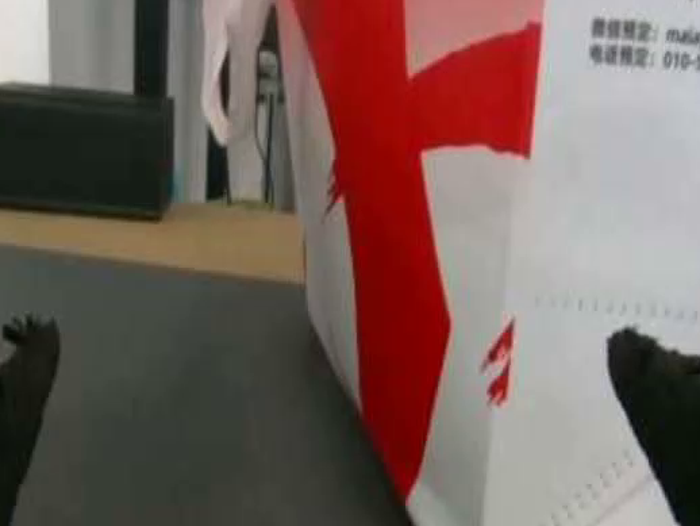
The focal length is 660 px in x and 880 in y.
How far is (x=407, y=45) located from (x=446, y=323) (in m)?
0.07

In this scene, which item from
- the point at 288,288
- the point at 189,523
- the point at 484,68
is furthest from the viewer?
the point at 288,288

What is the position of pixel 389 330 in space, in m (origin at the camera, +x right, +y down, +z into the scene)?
(0.015, 0.020, 0.264)

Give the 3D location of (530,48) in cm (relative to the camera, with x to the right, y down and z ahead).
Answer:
(5.5, -5.0, 22.1)

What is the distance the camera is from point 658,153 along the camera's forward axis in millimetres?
231

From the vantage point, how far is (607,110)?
8.90 inches

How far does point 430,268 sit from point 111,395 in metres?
0.24

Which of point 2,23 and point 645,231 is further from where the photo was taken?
point 2,23

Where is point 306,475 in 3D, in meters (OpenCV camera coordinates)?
(-0.025, 0.088, 0.358)

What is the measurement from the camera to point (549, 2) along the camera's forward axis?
0.721 ft

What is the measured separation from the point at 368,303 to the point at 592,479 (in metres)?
0.10

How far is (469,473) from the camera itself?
242 mm

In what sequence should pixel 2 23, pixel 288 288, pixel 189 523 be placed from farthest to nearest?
pixel 2 23 → pixel 288 288 → pixel 189 523

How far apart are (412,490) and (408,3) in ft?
0.45

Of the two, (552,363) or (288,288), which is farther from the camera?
(288,288)

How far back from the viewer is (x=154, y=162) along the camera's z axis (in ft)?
2.30

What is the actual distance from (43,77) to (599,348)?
2.522ft

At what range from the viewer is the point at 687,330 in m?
0.24

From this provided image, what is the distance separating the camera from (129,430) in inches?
14.30

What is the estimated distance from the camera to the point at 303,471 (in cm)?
36.3

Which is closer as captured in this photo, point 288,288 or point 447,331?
point 447,331

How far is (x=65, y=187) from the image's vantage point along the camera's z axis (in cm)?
69.1

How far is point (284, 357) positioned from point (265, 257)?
0.20 m
